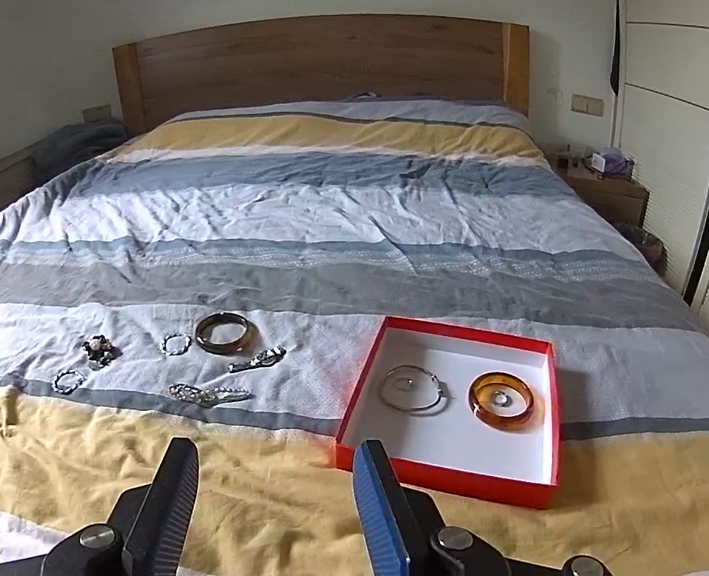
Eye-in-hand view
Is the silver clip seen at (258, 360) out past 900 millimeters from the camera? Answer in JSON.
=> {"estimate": false}
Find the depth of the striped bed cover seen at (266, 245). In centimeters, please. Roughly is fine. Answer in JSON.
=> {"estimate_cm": 82}
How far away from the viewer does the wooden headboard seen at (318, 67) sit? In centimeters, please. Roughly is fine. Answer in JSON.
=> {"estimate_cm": 179}
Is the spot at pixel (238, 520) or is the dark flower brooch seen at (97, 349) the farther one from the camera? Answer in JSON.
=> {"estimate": "dark flower brooch seen at (97, 349)"}
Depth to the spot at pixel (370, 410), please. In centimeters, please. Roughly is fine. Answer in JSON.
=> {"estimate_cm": 46}
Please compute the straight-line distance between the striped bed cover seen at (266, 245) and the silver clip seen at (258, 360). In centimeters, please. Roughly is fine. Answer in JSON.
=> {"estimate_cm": 33}
